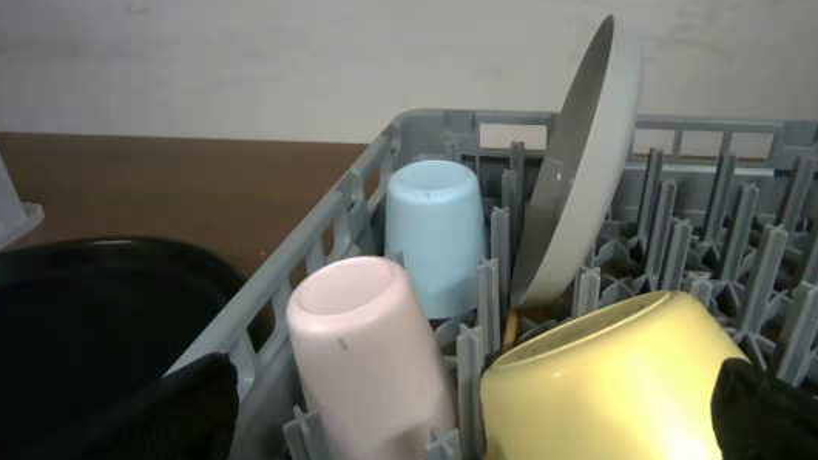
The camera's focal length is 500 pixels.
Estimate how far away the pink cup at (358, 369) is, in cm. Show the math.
Actual size ≈ 6.2 cm
Edge pixels: (304, 388), (436, 344)
Size in the image = √((436 − 304)² + (388 − 344)²) = 139 px
Depth = focal length × actual size ÷ size in the image = 500 × 6.2 ÷ 139 = 22.3 cm
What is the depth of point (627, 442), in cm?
16.4
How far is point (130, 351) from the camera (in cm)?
34.0
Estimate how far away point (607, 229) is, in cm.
42.6
